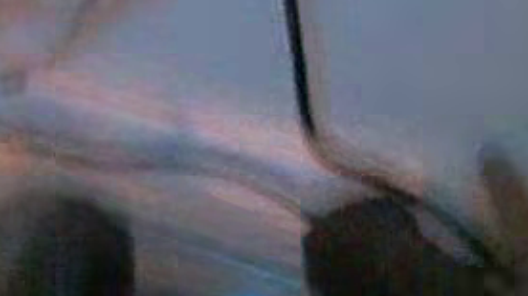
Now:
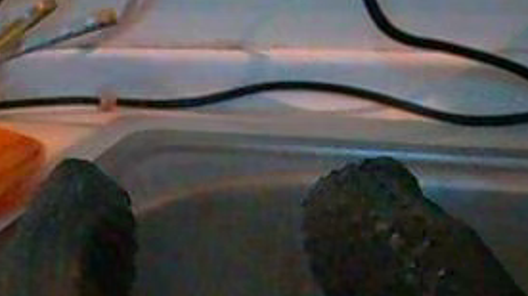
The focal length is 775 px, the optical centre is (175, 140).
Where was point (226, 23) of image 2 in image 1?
[159, 86]
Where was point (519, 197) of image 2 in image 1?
out of view
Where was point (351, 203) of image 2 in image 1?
on the gripper
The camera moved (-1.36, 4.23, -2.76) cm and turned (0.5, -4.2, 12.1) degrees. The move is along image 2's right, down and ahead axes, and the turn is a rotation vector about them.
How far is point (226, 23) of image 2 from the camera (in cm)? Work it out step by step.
In image 1: (159, 86)
Lens distortion: small
Without the rotation = (159, 86) rotated by (-0.5, 4.2, -12.1) degrees = (205, 91)
Disparity in y = 91 - 23 = 68 px
Pixels from centre = 91 - 140 = -49 px
Depth = (focal length · move down - pixels from centre · move ahead) / disparity = (775 · 4.23 - (-49) · (-2.76)) / 68 = (3278.25 - 135.24) / 68 = 3143.01 / 68 = 46.2 cm
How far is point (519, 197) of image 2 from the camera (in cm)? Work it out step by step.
In image 1: out of view, so can't triangulate
Estimated depth ≈ 34.0 cm
